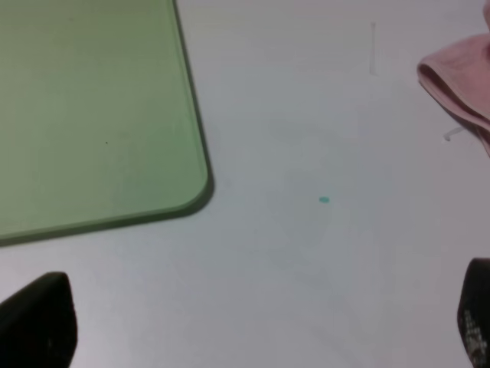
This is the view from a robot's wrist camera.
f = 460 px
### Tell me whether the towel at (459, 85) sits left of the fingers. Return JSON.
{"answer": false}

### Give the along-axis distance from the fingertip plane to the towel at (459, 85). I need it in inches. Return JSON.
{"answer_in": 13.6}

